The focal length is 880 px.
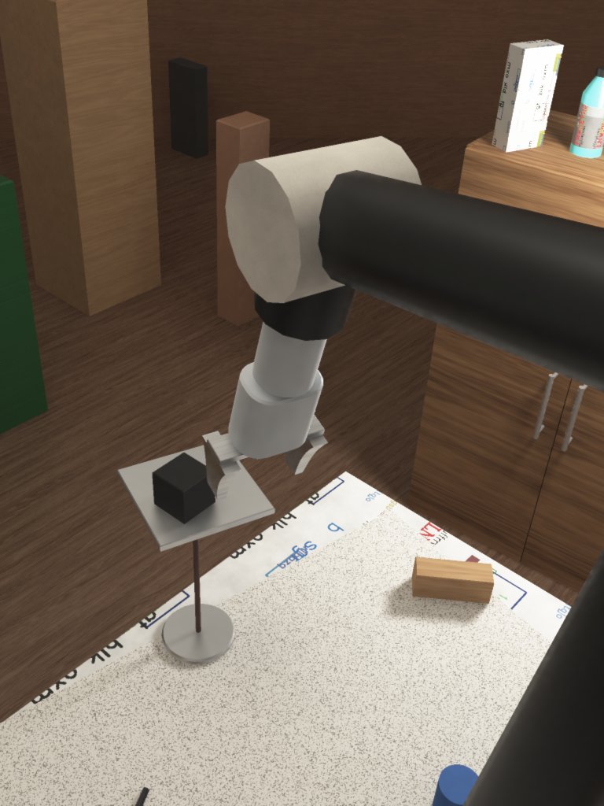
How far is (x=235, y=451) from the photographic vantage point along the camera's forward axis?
0.643 m

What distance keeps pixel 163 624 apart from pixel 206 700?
11.2 cm

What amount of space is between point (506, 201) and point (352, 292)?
3.760ft

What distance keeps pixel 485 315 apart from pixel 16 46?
2.374 metres

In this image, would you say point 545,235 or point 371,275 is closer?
point 545,235

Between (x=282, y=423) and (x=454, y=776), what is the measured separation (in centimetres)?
44.3

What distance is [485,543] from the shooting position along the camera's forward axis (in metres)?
2.009

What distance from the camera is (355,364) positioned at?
2596 millimetres

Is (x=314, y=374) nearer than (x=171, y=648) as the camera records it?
Yes

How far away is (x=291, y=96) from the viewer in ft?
13.142

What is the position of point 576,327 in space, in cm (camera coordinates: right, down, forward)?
(10.4, -2.9, 33.4)

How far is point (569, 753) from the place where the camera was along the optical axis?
1.366ft

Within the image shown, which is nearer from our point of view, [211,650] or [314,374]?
[314,374]

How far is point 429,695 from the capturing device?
972 mm

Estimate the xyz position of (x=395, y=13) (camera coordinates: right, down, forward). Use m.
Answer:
(0.410, -1.709, 3.861)

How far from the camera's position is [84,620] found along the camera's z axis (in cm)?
178.4

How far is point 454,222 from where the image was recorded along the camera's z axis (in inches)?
15.60
